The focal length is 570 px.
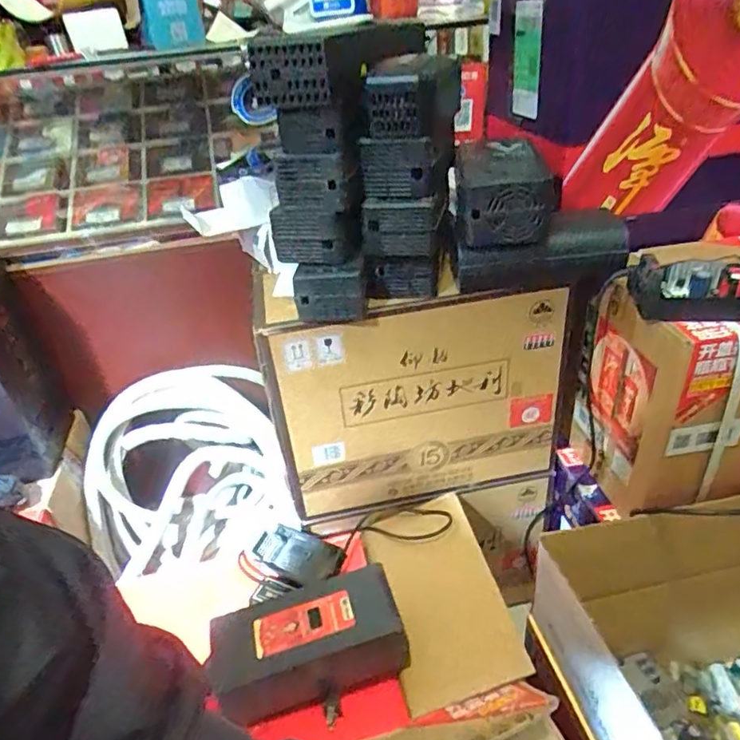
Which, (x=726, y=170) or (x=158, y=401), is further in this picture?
(x=158, y=401)

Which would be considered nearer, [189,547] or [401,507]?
[401,507]

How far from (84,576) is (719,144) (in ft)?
2.647

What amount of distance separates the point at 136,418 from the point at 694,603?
0.940 m

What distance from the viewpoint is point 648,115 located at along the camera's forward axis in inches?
25.62

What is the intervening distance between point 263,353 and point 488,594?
15.63 inches

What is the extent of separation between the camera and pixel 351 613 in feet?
2.060

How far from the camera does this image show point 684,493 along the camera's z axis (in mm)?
710

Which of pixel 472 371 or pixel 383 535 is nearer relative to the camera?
pixel 472 371

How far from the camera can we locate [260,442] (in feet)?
3.643

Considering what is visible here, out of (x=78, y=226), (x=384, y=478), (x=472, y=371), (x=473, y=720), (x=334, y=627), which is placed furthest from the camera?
(x=78, y=226)

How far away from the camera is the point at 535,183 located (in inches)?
22.67

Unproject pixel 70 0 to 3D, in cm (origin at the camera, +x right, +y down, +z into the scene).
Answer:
(-45.6, -56.3, 89.0)

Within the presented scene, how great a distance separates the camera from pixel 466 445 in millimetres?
795

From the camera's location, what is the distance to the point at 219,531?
117.5cm

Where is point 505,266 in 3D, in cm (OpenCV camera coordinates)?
(15.3, -11.7, 64.8)

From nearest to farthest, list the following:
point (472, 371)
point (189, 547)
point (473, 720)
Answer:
point (473, 720), point (472, 371), point (189, 547)

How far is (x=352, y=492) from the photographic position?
2.626 ft

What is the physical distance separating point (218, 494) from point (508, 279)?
2.632 ft

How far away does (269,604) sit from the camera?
2.201 feet

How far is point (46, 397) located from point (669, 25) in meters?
1.076

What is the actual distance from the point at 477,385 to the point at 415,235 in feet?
0.727

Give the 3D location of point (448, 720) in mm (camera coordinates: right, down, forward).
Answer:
(81, 364, 589)
